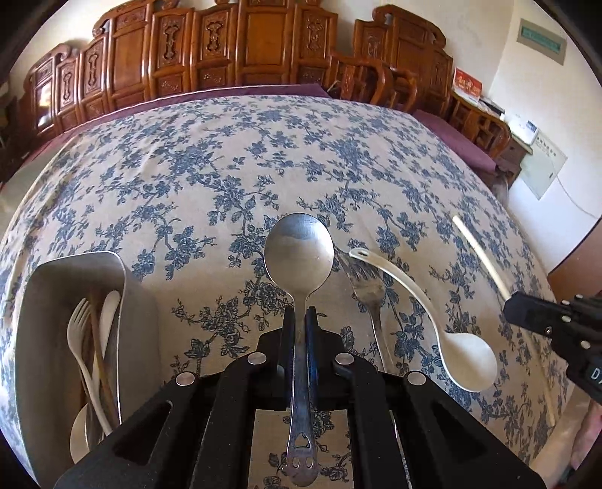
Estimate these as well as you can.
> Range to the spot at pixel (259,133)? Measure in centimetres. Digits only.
32.1
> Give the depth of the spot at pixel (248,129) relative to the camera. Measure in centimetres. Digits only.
32.8
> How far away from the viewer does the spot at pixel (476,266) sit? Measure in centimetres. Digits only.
22.0
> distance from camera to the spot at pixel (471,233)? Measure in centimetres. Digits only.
25.5
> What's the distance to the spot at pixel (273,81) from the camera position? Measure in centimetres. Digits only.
88.9
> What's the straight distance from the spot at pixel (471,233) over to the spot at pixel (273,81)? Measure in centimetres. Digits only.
110.2
